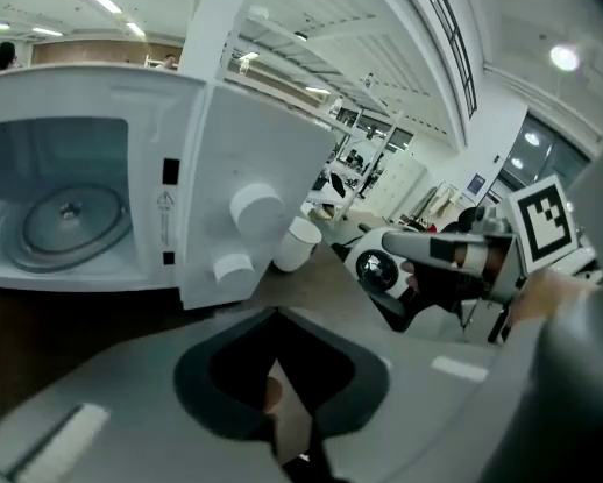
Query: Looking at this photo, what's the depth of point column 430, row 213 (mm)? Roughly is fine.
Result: The depth is 3798mm.
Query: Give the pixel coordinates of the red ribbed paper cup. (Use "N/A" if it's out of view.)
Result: N/A
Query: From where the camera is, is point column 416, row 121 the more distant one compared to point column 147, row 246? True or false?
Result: True.
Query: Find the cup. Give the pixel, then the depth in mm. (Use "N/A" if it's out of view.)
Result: column 295, row 246, 293mm
